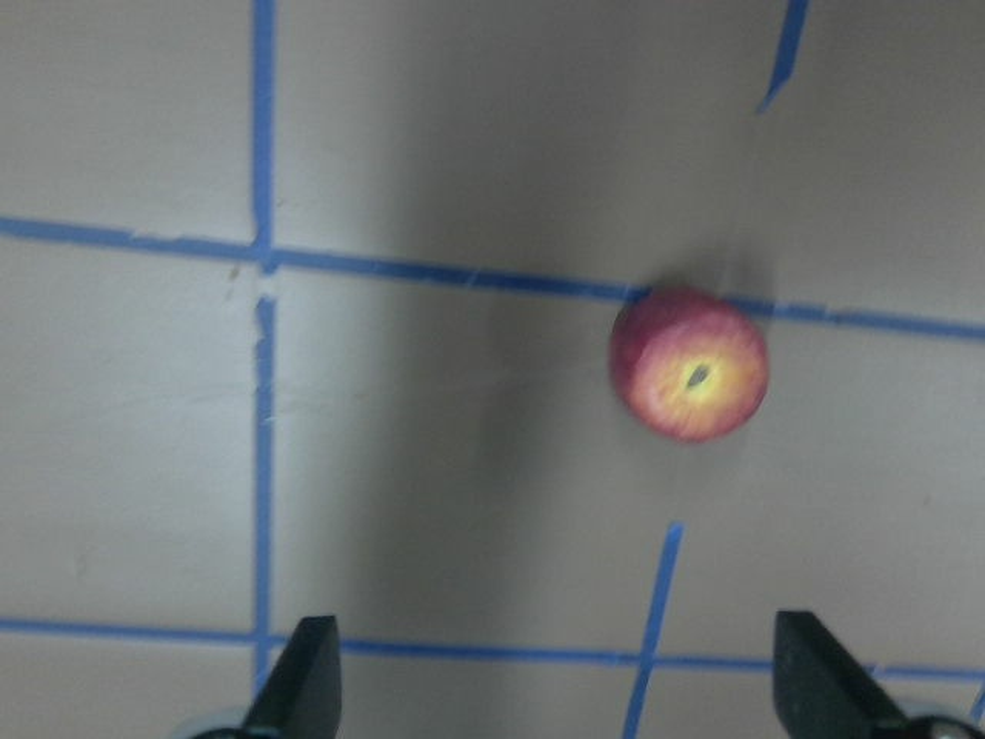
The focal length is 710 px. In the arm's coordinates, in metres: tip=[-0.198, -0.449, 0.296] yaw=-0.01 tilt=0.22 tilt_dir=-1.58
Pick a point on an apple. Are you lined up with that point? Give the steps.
Apple: pixel (688, 362)
Going straight down, the gripper lands at: (518, 307)
Gap right in the image ≈ 0.088 m
Gap up in the image ≈ -0.014 m
Image right, in the arm's axes = (cos(yaw), sin(yaw)) = (cos(-0.01), sin(-0.01)) = (1.000, -0.010)
Image up, in the arm's axes = (-sin(yaw), cos(yaw)) = (0.010, 1.000)
Move = gap right * image right + gap up * image up = 0.088 * (1.000, -0.010) + (-0.014) * (0.010, 1.000) = (0.088, -0.015) m
New position = tip + move = (-0.198, -0.449) + (0.088, -0.015) = (-0.110, -0.464) m
Length of the move = sqrt(0.088^2 + (-0.015)^2) = 0.089 m
Lined up (within 0.02 m)? 0.089 >= 0.02, so no
